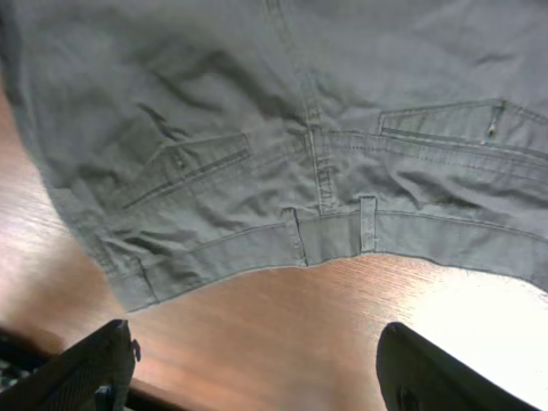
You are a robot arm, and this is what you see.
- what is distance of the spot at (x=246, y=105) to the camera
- The camera is 29.3 cm from the spot at (x=246, y=105).
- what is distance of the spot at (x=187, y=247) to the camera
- The camera is 34.7 cm from the spot at (x=187, y=247).
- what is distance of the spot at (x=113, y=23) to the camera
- The camera is 29.7 cm from the spot at (x=113, y=23).
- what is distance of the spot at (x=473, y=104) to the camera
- The camera is 25.7 cm from the spot at (x=473, y=104).
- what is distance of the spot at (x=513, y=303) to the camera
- The camera is 29.3 cm from the spot at (x=513, y=303).
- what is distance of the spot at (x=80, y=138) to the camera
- The camera is 33.7 cm from the spot at (x=80, y=138).
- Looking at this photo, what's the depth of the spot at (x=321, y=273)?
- Maybe 32.3 cm.
